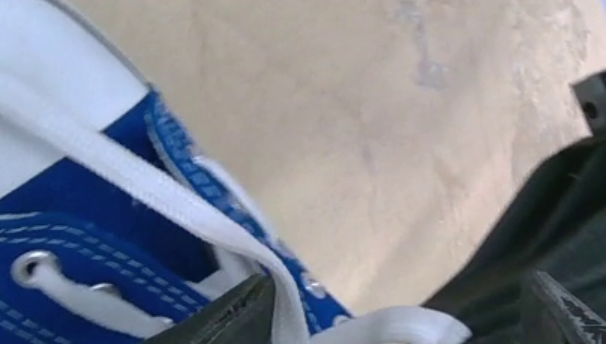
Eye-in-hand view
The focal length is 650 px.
Point (x=207, y=89) is further than point (x=15, y=229) by how much? Answer: Along the viewing axis, point (x=207, y=89) lies beyond point (x=15, y=229) by 9.7 cm.
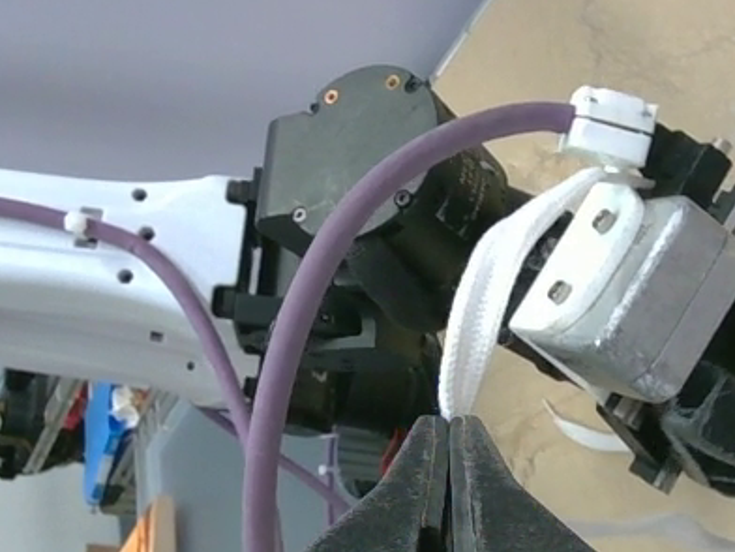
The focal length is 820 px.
Point (x=404, y=29) is further than point (x=522, y=365) by how much? Answer: Along the viewing axis, point (x=404, y=29) lies beyond point (x=522, y=365) by 21.1 cm.
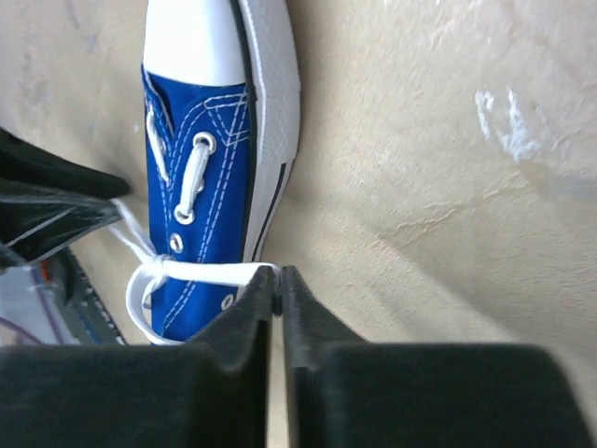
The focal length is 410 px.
Point (x=116, y=144) is further than point (x=506, y=334) by how much? Answer: Along the viewing axis, point (x=116, y=144) lies beyond point (x=506, y=334) by 17.4 cm.
